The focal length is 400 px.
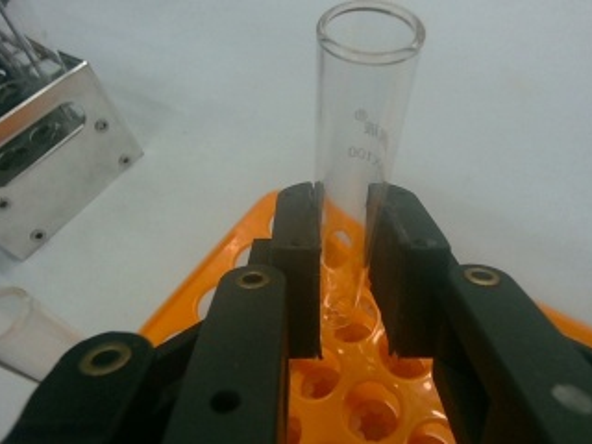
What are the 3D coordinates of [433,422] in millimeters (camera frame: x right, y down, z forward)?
(42, 62, 120)

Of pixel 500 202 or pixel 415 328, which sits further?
pixel 500 202

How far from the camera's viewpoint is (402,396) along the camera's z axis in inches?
4.96

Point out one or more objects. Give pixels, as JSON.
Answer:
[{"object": "clear glass test tube", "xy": [367, 121]}]

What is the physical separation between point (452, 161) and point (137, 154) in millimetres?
209

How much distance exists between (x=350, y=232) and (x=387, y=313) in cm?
2.0

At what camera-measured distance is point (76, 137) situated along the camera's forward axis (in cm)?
24.3

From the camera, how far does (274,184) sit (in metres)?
0.252

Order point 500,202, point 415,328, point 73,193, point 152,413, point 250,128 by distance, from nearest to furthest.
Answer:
point 152,413, point 415,328, point 500,202, point 73,193, point 250,128

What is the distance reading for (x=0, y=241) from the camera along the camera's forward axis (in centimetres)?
23.2

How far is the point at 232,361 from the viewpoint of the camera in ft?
0.183

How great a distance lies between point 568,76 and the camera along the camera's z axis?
269 millimetres

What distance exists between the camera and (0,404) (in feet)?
0.644

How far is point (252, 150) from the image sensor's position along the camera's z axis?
0.272 meters

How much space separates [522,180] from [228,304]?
214 mm

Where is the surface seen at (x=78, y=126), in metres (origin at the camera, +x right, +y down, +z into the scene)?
(-0.129, -0.057, 0.243)

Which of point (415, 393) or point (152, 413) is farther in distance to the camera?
point (415, 393)

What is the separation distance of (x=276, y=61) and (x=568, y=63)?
21.8 centimetres
